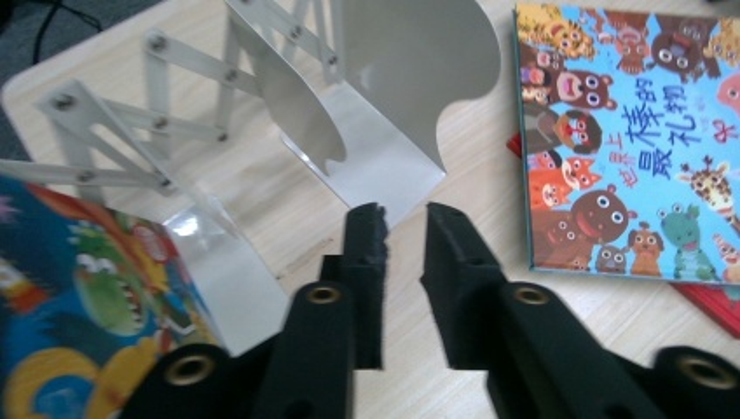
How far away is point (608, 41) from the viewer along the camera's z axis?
0.360m

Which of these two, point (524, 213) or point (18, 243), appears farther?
point (524, 213)

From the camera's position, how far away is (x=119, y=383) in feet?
0.580

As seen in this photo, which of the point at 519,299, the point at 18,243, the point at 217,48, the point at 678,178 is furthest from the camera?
the point at 217,48

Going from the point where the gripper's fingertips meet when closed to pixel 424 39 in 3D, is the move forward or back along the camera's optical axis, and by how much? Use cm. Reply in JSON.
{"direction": "forward", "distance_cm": 12.6}

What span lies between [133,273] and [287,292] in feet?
0.370

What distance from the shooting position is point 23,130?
1.137 feet

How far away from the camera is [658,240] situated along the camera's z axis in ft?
0.970

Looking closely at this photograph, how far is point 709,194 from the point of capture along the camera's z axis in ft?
1.013

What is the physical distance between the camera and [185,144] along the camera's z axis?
1.138 ft

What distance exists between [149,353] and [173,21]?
1.109 ft

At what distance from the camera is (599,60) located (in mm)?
352

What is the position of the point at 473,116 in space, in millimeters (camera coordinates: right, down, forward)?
(100, -90, 365)

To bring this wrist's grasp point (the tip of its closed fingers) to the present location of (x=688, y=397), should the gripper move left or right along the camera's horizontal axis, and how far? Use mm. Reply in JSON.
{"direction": "right", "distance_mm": 33}

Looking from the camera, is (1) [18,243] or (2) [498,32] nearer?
(1) [18,243]

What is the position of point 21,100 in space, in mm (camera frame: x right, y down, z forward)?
(-329, -104, 356)

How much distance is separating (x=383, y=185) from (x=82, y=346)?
0.774 ft

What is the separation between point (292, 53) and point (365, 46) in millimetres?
57

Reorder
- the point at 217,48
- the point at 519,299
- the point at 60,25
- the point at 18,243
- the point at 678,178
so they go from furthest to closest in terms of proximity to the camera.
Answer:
the point at 60,25, the point at 217,48, the point at 678,178, the point at 18,243, the point at 519,299

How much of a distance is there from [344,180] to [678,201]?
277 millimetres

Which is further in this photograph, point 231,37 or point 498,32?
point 498,32

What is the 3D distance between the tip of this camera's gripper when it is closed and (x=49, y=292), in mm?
167

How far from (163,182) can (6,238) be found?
13.1 centimetres

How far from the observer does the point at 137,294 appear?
0.752 feet

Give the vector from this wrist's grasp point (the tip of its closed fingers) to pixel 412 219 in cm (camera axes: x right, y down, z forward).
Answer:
(2.8, 0.1, 21.8)

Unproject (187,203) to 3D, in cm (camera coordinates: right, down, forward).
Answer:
(-15.9, -0.6, 32.8)

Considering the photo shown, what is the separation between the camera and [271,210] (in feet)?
1.084
